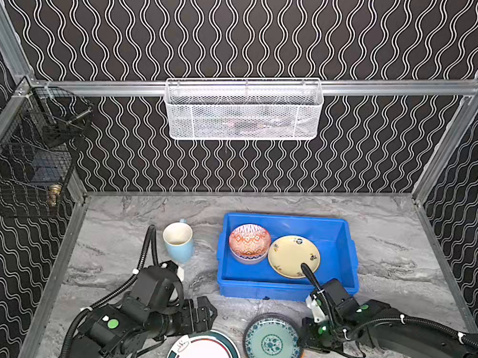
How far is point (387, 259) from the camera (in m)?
1.063
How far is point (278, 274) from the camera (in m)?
1.005
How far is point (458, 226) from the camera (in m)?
1.059
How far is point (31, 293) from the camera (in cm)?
97.9
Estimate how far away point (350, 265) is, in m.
0.940
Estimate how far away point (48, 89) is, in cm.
92.5
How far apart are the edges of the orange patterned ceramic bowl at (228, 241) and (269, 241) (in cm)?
11.8
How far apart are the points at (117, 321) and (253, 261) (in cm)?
51.5
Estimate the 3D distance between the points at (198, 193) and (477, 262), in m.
0.864
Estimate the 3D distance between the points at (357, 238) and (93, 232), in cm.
83.1
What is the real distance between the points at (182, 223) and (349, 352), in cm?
55.7
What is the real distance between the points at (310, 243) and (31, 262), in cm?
79.4
